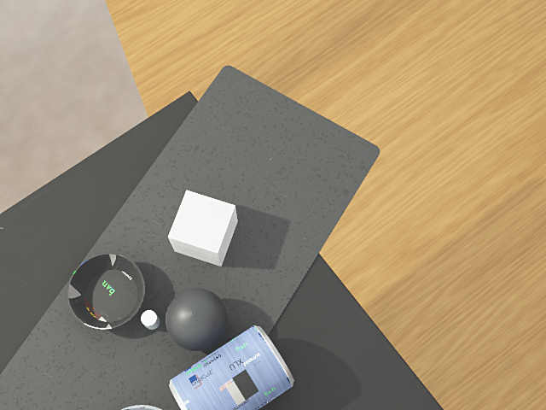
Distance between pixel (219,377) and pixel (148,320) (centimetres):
12 cm
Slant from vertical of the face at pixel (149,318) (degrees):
89°
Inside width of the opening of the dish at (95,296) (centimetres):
8 cm
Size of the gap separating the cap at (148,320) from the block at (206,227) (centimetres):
8 cm
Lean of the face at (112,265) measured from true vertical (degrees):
33°
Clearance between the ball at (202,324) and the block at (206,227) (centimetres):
4 cm
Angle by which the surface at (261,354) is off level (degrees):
6°
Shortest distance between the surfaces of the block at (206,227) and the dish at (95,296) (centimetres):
4 cm
